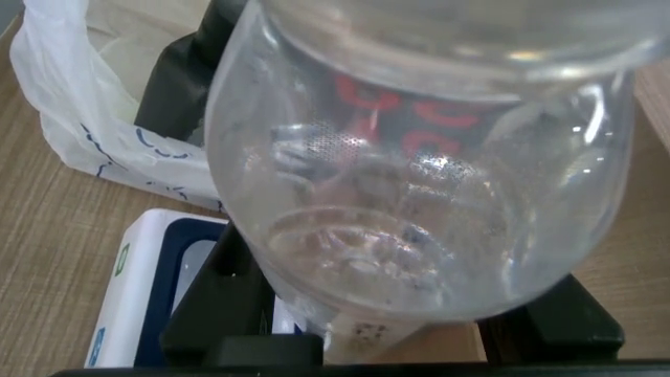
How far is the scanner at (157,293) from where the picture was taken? approximately 0.207 metres
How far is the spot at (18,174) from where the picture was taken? approximately 0.224 metres
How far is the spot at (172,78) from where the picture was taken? approximately 0.215 metres
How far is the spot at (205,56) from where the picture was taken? approximately 0.214 metres
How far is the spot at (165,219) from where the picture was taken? approximately 0.227 metres
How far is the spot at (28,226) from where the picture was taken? approximately 0.216 metres
